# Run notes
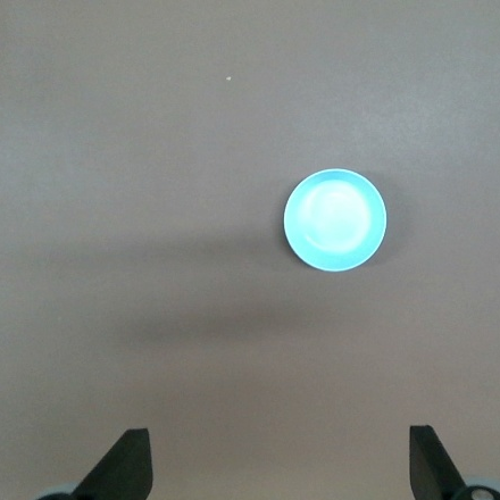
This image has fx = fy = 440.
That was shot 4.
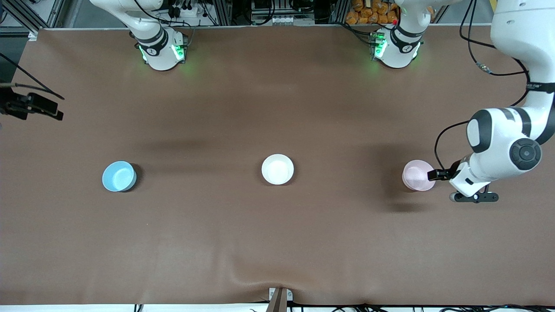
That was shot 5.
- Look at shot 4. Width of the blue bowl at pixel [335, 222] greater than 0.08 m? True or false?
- True.
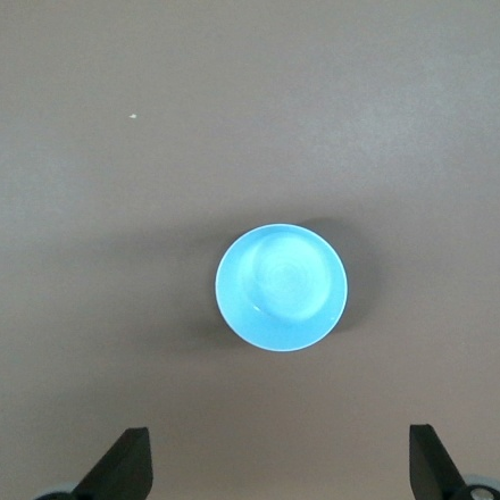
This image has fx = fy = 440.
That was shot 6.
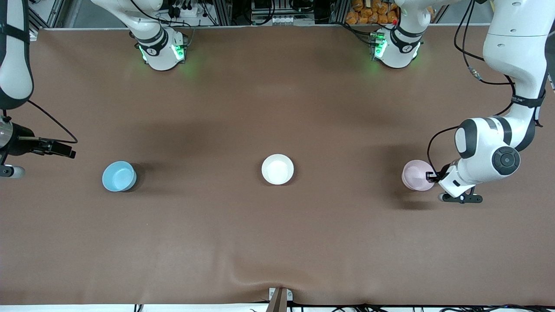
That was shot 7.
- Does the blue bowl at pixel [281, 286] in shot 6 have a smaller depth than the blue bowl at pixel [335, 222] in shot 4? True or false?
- True.
